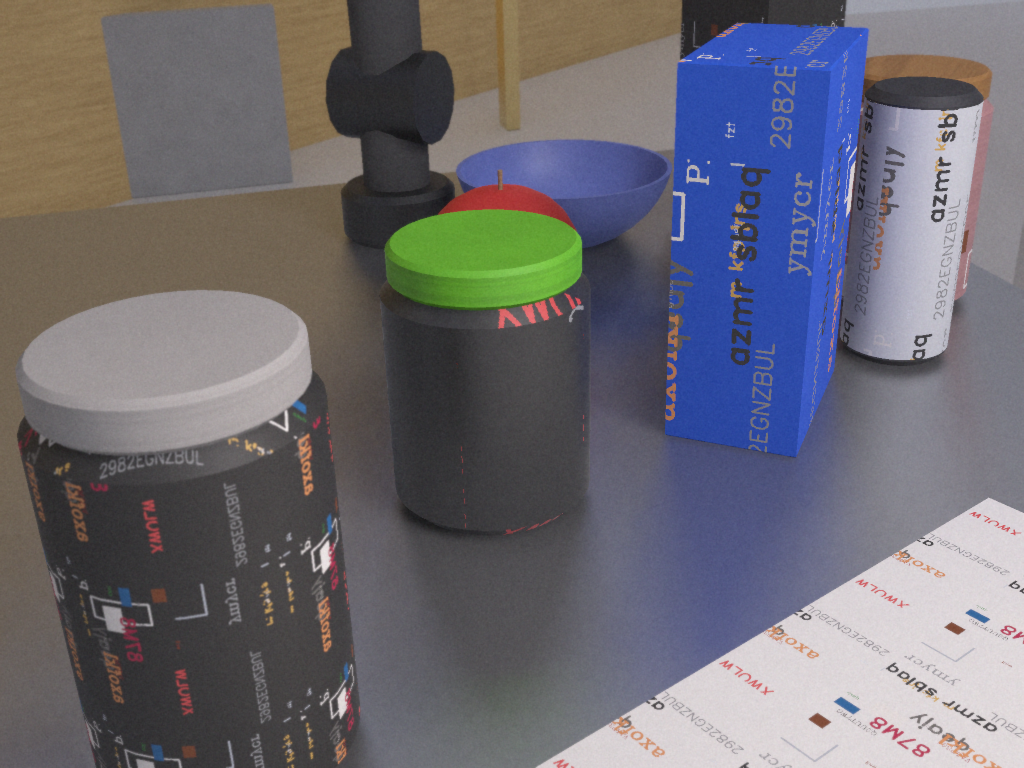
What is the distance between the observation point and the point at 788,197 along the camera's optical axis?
18.22 inches

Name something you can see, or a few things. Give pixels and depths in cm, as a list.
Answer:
- jar (193,531): 28.5 cm

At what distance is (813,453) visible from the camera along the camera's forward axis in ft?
1.683

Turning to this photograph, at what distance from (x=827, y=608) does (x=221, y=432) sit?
0.234 m

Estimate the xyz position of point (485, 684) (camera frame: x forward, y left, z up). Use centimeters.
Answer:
(38.3, 0.9, -9.8)

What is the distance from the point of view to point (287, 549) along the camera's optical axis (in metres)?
0.303

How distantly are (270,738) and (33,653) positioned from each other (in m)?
0.130

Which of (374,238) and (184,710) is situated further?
(374,238)

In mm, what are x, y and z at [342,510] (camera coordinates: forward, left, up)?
(481, 69, -52)

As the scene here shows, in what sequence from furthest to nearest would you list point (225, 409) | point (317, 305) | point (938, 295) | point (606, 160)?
point (606, 160), point (317, 305), point (938, 295), point (225, 409)

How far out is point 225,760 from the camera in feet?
1.038

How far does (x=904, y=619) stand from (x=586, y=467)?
0.439 feet

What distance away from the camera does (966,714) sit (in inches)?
14.34

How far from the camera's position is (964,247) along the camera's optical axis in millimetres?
637

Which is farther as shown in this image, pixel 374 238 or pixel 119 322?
pixel 374 238

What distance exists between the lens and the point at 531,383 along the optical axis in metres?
0.430

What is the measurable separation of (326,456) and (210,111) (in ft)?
9.516

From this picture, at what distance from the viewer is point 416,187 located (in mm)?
767
